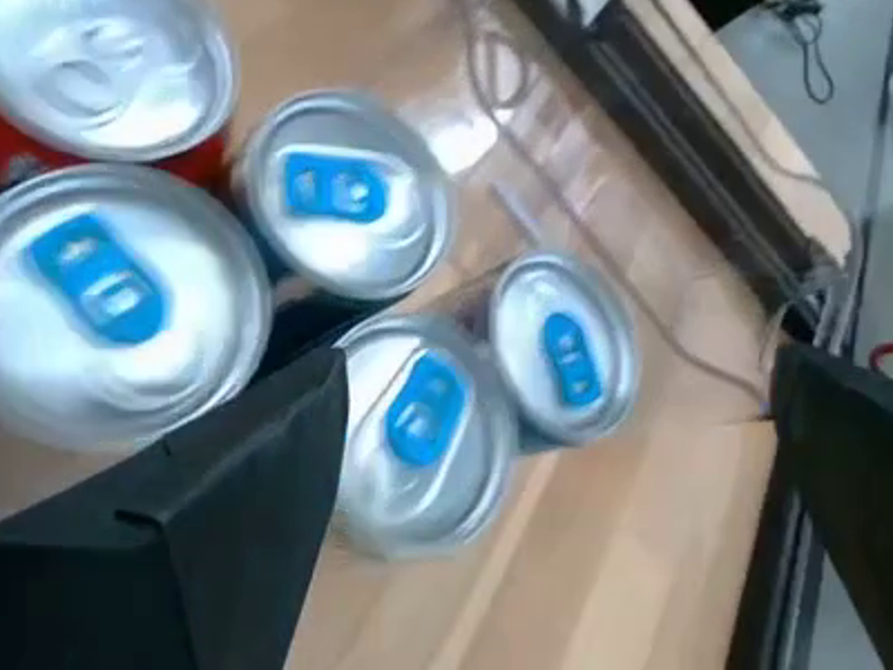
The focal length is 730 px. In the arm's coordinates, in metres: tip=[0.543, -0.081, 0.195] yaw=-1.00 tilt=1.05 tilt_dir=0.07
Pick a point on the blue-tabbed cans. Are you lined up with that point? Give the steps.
Blue-tabbed cans: pixel (425, 414)
Going straight down, the gripper lands at: (361, 462)
Gap right in the picture ≈ 0.014 m
Gap up in the picture ≈ 0.012 m
Picture right, in the arm's axes = (cos(yaw), sin(yaw)) = (cos(-1.00), sin(-1.00)) = (0.540, -0.841)
Picture up, in the arm's axes = (-sin(yaw), cos(yaw)) = (0.841, 0.540)
Move = gap right · picture right + gap up · picture up = 0.014 · (0.540, -0.841) + 0.012 · (0.841, 0.540) = (0.018, -0.005) m
Target = tip + move = (0.543, -0.081) + (0.018, -0.005) = (0.561, -0.086) m
Length of the move = √(0.018² + (-0.005)²) = 0.019 m
Lined up (within 0.02 m)? 0.019 < 0.02, so yes
